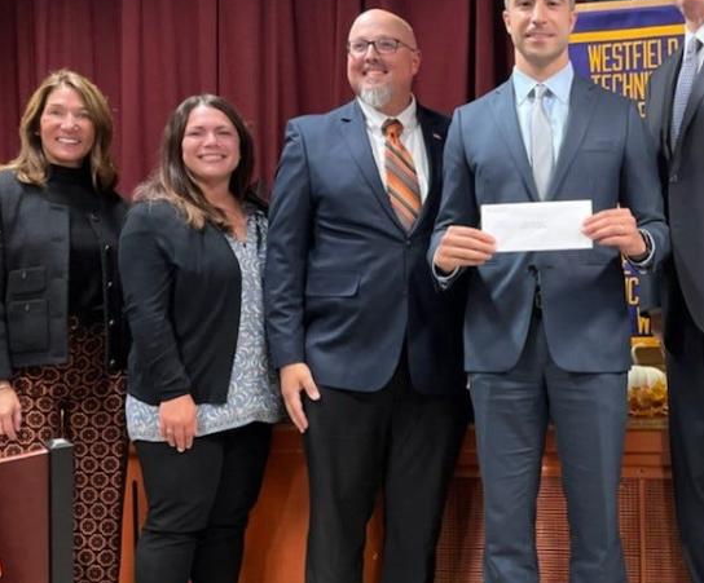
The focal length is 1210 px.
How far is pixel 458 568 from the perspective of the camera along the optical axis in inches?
117

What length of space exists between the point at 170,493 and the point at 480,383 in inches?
30.7

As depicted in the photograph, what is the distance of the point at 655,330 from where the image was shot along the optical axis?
3.00 m

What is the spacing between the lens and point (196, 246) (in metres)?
2.81

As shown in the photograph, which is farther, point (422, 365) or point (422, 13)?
point (422, 13)

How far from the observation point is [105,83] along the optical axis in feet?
18.1

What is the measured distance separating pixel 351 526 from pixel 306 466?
0.25m

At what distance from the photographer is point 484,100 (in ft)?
8.83

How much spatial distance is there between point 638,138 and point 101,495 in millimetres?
1550

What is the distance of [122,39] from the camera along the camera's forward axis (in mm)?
5443

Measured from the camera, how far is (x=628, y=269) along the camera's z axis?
3613 millimetres

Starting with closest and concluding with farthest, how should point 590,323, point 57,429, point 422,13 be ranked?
point 590,323
point 57,429
point 422,13

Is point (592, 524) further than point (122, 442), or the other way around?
point (122, 442)

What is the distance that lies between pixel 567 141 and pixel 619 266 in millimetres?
292

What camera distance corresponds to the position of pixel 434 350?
273 centimetres

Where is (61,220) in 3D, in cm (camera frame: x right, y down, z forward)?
(-70, -17, 295)

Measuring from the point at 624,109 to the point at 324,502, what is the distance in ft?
3.67

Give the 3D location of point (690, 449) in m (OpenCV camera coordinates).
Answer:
(0.74, 0.35, 2.61)

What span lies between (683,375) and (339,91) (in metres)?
2.91

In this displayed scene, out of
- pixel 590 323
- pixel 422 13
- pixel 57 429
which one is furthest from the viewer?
pixel 422 13

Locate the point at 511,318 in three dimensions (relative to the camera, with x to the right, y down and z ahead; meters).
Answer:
(0.34, 0.06, 2.55)

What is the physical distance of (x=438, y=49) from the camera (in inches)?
199
